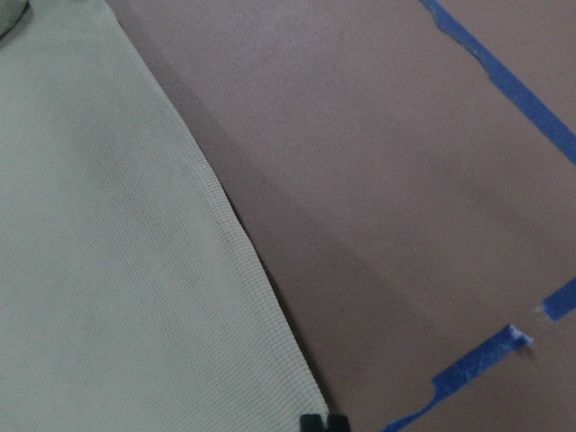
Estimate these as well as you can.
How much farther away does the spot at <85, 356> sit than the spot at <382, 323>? About 3.1 cm.
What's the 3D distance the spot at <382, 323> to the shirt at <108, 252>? About 16.0 cm.
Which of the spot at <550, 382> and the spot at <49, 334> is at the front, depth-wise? The spot at <550, 382>.
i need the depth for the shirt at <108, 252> About 24.4 cm.
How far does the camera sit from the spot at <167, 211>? About 23.8 cm.
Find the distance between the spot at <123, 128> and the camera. About 25.5 cm.
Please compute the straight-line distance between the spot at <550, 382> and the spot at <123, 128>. About 26.1 cm.
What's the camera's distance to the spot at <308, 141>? About 22.9 cm.
